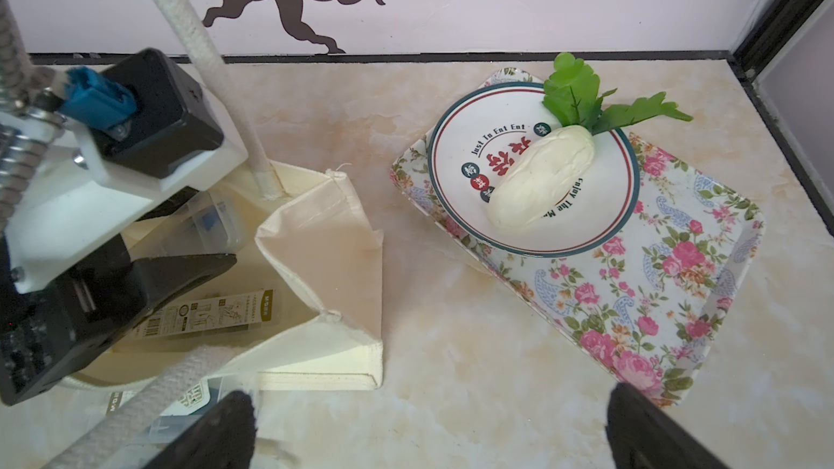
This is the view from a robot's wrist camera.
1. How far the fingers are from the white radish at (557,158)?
10.5 in.
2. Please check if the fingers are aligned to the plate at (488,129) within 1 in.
No.
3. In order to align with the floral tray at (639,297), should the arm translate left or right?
Right.
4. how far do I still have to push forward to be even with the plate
12.8 in.
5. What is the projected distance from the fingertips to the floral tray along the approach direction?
7.2 in.
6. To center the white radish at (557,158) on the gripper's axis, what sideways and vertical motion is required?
4.3 in right; 0.9 in down.
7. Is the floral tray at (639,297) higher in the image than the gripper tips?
Yes.
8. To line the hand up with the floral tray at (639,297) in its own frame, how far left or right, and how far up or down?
7.0 in right; 4.6 in down.
